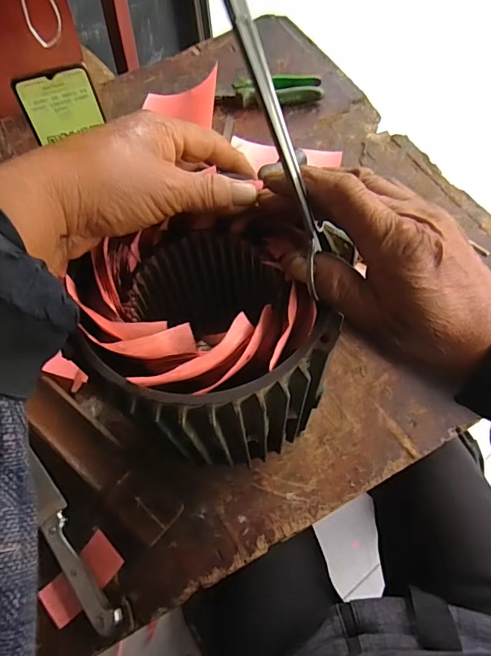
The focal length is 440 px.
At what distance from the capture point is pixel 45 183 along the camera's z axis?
21.1 centimetres

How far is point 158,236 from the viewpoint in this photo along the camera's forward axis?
0.311 metres

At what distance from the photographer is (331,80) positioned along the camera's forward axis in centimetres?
68.6

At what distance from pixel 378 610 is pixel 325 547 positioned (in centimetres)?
53.6

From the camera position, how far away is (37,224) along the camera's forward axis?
0.692 feet

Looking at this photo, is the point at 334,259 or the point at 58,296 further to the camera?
the point at 334,259

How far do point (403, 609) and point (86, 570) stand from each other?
1.013ft

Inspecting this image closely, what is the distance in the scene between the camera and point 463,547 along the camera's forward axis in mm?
473

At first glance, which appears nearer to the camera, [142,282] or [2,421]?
[2,421]

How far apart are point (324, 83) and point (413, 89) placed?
6.370 ft

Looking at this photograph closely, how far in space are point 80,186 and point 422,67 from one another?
2531mm

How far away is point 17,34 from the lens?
664mm

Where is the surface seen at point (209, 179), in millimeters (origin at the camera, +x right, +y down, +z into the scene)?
(-22, -90, 268)

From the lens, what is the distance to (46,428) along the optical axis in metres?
0.456

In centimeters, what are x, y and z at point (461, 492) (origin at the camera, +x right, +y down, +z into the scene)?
(23.8, 18.1, 48.7)

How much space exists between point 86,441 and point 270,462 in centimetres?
19.1

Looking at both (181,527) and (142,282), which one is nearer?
(142,282)

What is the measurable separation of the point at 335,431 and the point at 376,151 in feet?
1.342

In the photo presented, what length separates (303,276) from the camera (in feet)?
0.795

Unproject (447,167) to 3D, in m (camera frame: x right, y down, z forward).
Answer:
(1.109, -0.881, 2.418)

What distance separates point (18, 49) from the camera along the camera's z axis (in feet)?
2.244

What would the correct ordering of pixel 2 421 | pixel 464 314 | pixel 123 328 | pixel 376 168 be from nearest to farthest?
pixel 2 421 < pixel 464 314 < pixel 123 328 < pixel 376 168

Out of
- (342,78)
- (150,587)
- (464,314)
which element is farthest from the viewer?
(342,78)
